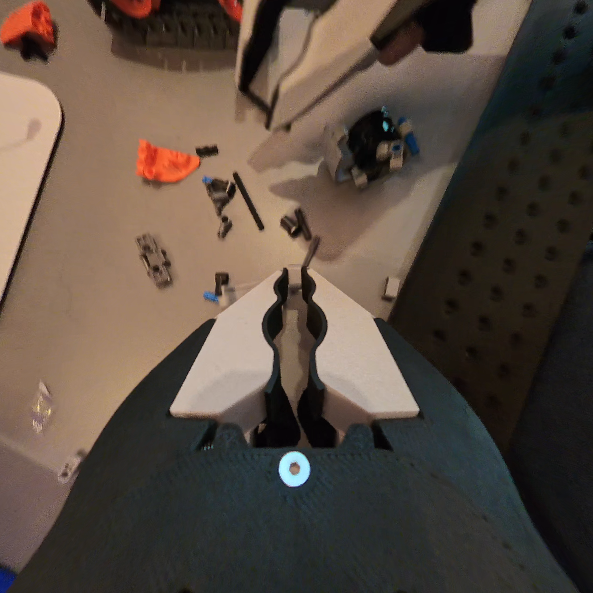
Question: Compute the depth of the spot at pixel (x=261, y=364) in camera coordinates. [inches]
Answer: 3.0

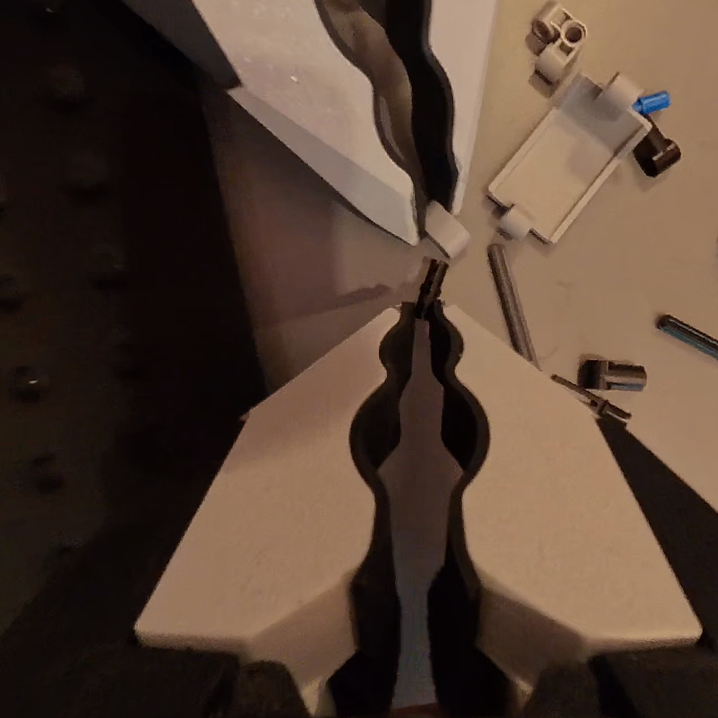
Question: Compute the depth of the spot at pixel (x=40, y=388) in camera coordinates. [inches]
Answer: 5.7

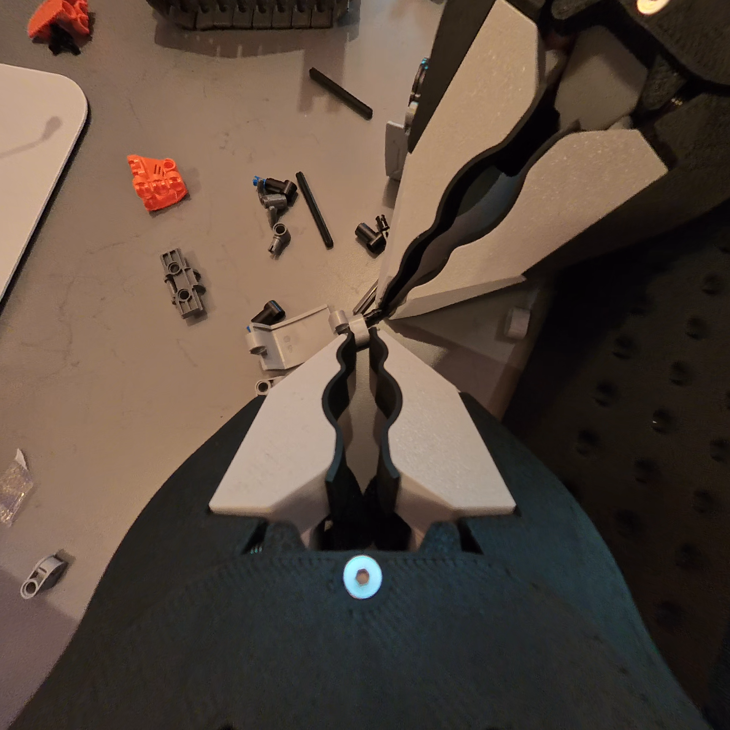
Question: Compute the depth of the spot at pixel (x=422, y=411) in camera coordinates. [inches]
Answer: 3.4

